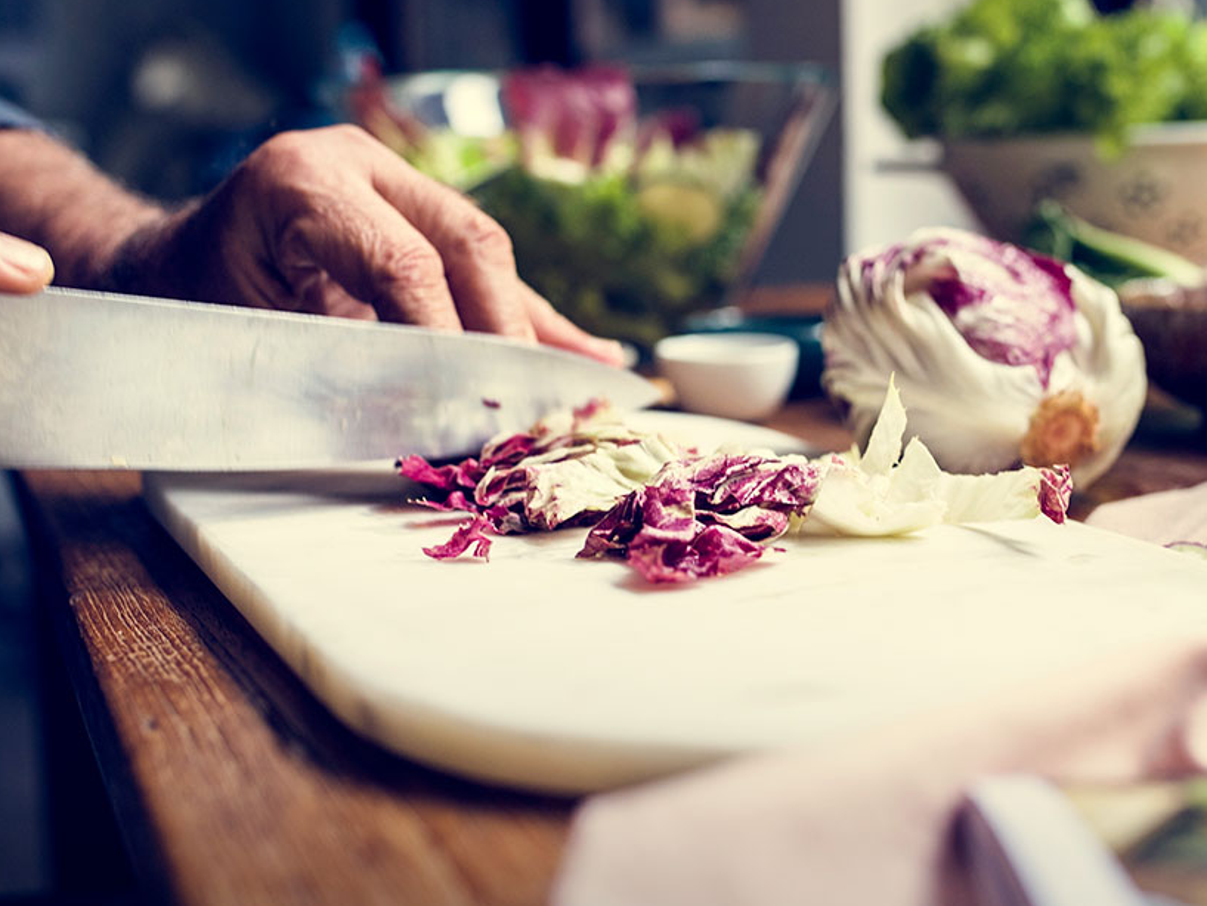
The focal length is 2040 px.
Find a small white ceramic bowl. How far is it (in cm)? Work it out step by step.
Location: (729, 371)
Opposite edges: (658, 367), (795, 376)
Size in pixels = sqrt((795 - 658)^2 + (376 - 367)^2) = 137 px
Actual size: about 5.5 cm
Distance = focal length * actual size / size in pixels = 2040 * 5.5 / 137 = 81.9 cm
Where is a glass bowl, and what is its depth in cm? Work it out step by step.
Location: (618, 173)
Opposite edges: (343, 111), (791, 195)
Size in pixels = sqrt((791 - 343)^2 + (195 - 111)^2) = 456 px
Actual size: about 21.7 cm
Distance = focal length * actual size / size in pixels = 2040 * 21.7 / 456 = 97.1 cm
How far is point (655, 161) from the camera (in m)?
0.946
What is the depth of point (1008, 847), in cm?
44.1
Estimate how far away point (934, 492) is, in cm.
61.7
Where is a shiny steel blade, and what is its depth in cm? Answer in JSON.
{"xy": [244, 385], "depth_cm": 66.7}
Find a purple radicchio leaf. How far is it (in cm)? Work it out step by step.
Location: (703, 516)
Opposite edges: (579, 554), (819, 481)
Size in pixels = sqrt((819 - 579)^2 + (554 - 481)^2) = 251 px
Actual size: about 7.4 cm
Distance = focal length * actual size / size in pixels = 2040 * 7.4 / 251 = 60.1 cm
